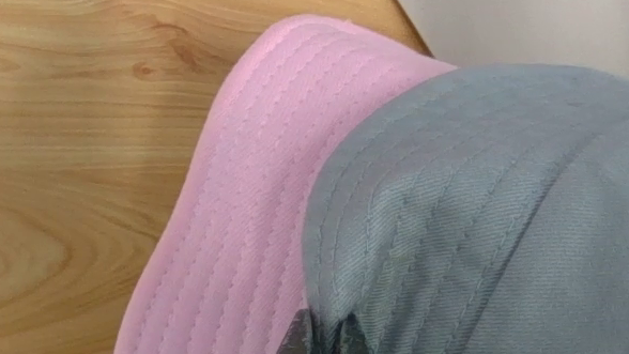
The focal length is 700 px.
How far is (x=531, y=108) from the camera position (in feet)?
0.578

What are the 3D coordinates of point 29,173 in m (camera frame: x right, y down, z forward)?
(-0.107, -0.001, 0.263)

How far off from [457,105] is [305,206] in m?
0.047

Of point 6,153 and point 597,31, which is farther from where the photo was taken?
point 597,31

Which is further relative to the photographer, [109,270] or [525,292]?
[109,270]

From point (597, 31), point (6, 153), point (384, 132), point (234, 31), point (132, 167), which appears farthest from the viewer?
point (597, 31)

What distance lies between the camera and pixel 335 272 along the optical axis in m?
0.143

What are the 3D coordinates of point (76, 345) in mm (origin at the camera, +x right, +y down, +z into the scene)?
(-91, 65, 263)

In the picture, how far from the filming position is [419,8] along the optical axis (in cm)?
36.1

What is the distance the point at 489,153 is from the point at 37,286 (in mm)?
180

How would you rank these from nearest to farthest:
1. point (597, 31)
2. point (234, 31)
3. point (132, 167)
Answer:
point (132, 167)
point (234, 31)
point (597, 31)

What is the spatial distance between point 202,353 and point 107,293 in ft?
0.407

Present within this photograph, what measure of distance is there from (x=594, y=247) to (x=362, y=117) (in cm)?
6.6

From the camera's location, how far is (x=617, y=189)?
0.160 m

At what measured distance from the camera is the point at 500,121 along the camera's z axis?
0.172m

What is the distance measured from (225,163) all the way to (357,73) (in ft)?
0.144

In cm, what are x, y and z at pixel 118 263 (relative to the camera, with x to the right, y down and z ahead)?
(-7.8, 3.5, 27.5)

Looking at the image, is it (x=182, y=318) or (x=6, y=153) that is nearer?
(x=182, y=318)

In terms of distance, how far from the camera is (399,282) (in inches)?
5.97

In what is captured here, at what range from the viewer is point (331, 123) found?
0.182m

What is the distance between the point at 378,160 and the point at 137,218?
14.6 centimetres

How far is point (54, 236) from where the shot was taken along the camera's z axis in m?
0.264

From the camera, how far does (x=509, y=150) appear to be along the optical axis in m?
0.164
